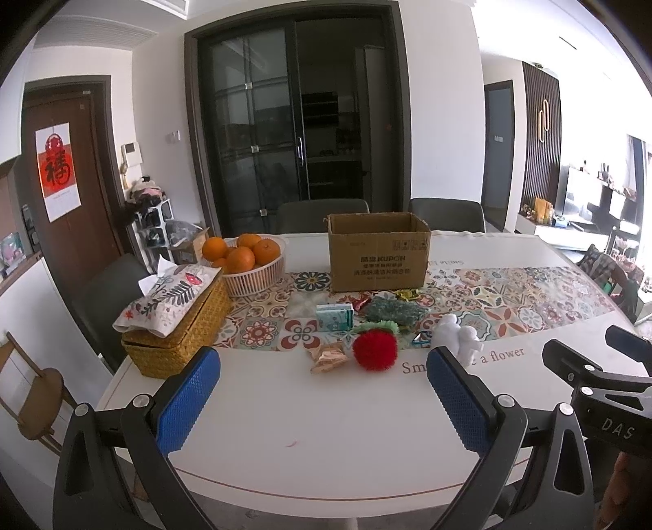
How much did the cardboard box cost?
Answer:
Can't tell from the photo
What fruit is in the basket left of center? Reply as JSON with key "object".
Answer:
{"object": "oranges"}
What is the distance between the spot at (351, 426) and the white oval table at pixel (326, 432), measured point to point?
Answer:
Just about 0.038 m.
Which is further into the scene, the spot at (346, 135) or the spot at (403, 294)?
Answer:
That's the spot at (346, 135).
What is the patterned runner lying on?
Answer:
The white table
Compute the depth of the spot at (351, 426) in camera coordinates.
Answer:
That's 0.321 m.
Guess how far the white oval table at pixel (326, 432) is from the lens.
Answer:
Roughly 0.315 m from the viewpoint.
